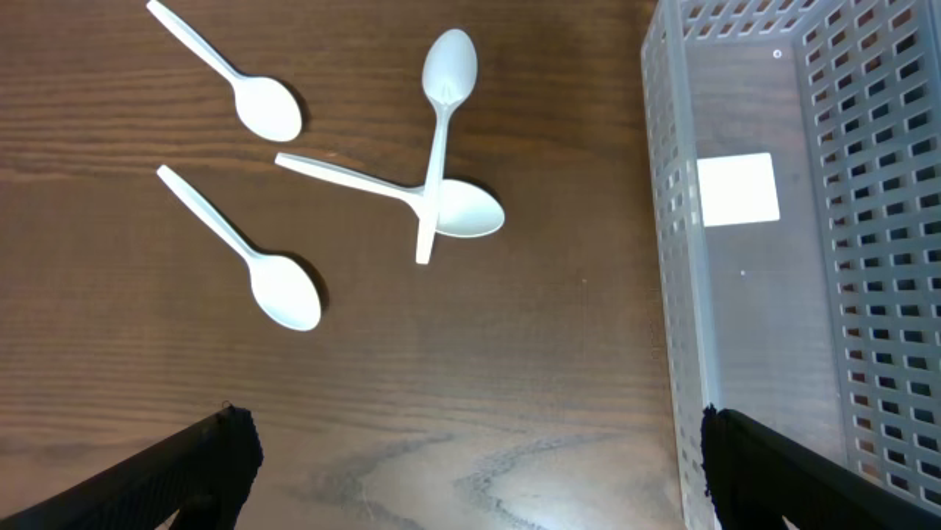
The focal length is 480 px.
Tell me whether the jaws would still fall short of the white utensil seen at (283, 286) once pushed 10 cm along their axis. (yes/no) yes
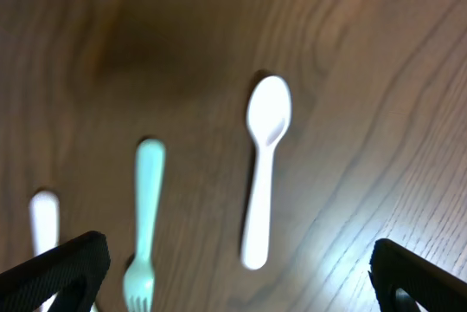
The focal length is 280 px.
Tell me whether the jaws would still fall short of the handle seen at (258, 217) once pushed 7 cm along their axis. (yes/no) yes
